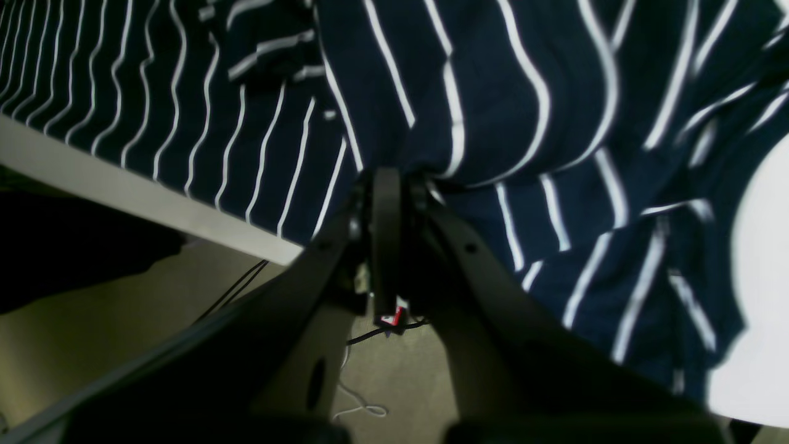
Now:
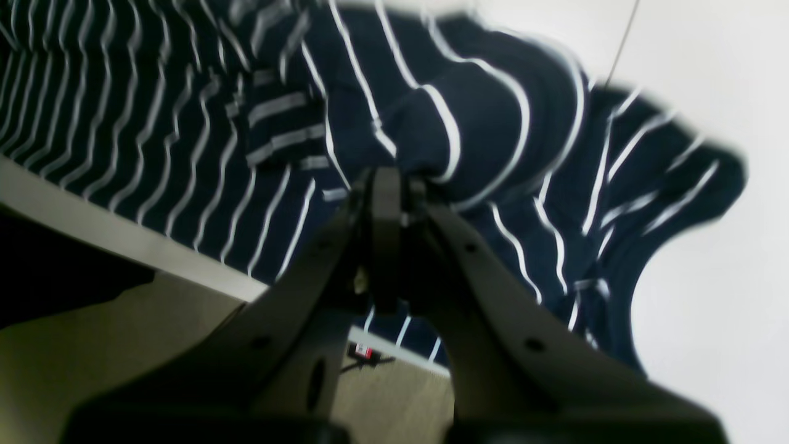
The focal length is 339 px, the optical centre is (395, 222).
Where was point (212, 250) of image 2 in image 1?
[206, 194]
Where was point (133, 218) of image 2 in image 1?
[118, 161]
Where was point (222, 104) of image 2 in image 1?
[196, 9]
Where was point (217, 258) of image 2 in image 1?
[212, 203]
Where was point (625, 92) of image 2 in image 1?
out of view
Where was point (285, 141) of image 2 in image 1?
[272, 47]
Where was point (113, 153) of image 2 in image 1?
[92, 90]
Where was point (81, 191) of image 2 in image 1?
[63, 136]
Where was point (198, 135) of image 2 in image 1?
[178, 57]
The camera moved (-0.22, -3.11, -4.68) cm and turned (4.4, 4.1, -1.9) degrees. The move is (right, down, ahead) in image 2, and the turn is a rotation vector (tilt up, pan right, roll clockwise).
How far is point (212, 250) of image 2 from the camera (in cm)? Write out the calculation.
Same point in image 1: (206, 194)
Lens distortion: small
With the camera's turn undone = (206, 194) rotated by (-4.4, -4.1, 1.9) degrees = (174, 213)
Parallax in x = 174 - 212 = -38 px
Pixels from centre = 174 - 395 = -221 px
Depth = (focal length · move right - pixels from centre · move ahead) / parallax = (339 · (-0.22) - (-221) · (-4.68)) / (-38) = (-74.58 - 1034.28) / (-38) = -1108.86 / (-38) = 29.2 cm
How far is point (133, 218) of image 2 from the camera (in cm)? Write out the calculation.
Same point in image 1: (118, 161)
Lens distortion: small
With the camera's turn undone = (118, 161) rotated by (-4.4, -4.1, 1.9) degrees = (81, 175)
Parallax in x = 81 - 133 = -52 px
Pixels from centre = 81 - 395 = -314 px
Depth = (focal length · move right - pixels from centre · move ahead) / parallax = (339 · (-0.22) - (-314) · (-4.68)) / (-52) = (-74.58 - 1469.52) / (-52) = -1544.1 / (-52) = 29.7 cm
